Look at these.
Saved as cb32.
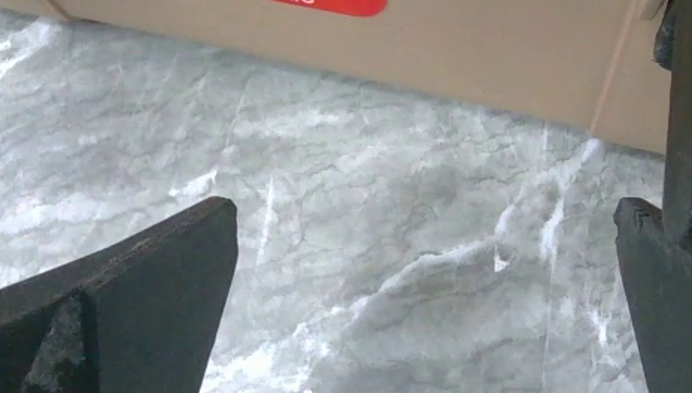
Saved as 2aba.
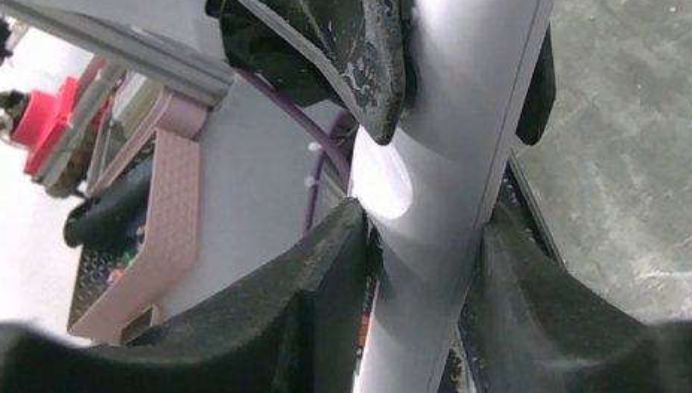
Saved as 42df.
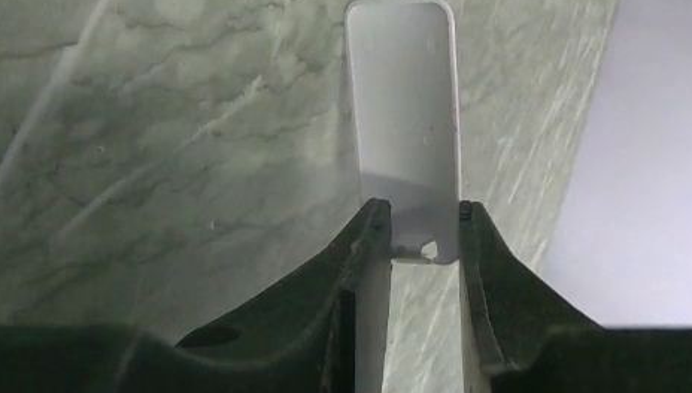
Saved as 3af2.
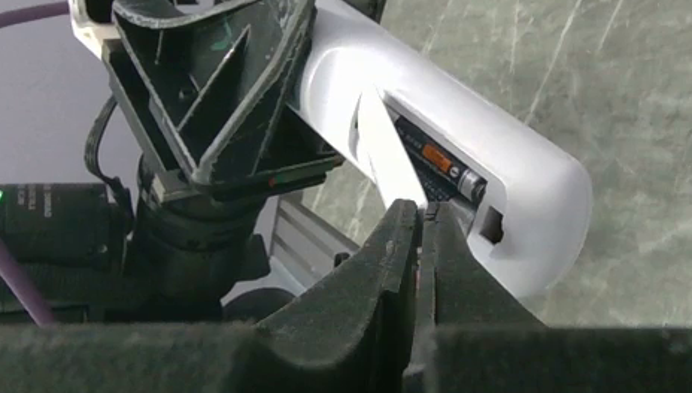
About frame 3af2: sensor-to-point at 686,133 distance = 28.5 cm.
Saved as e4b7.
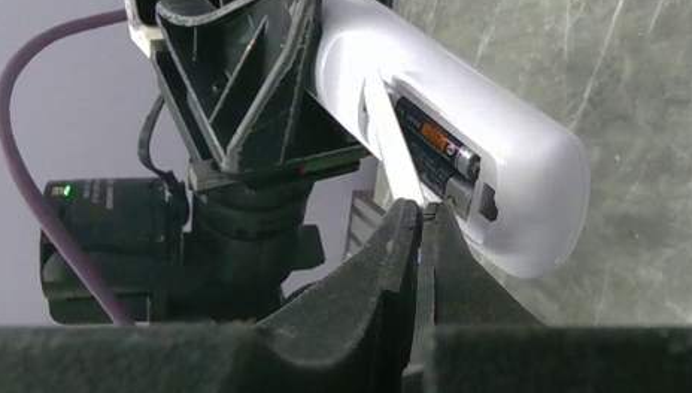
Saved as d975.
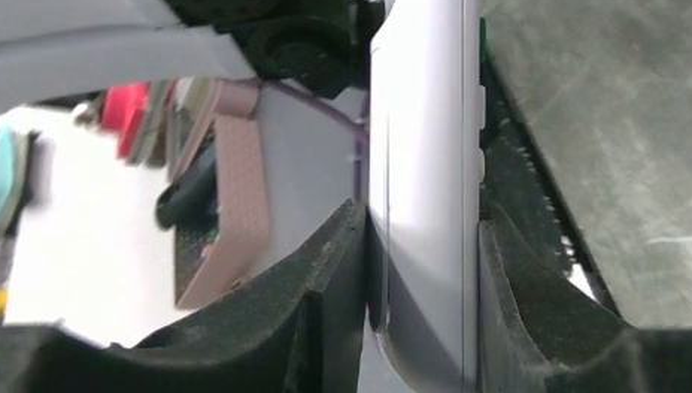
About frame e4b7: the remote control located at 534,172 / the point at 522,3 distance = 31.8 cm.
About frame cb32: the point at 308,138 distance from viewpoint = 23.6 cm.
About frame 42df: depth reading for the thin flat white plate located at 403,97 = 14.1 cm.
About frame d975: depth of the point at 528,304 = 8.4 cm.
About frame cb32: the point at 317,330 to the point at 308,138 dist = 6.8 cm.
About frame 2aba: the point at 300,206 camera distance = 53.4 cm.
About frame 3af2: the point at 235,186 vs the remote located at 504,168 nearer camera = The remote located at 504,168.
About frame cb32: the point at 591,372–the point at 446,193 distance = 7.2 cm.
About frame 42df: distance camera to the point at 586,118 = 49.9 cm.
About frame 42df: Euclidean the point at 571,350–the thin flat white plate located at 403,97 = 11.3 cm.
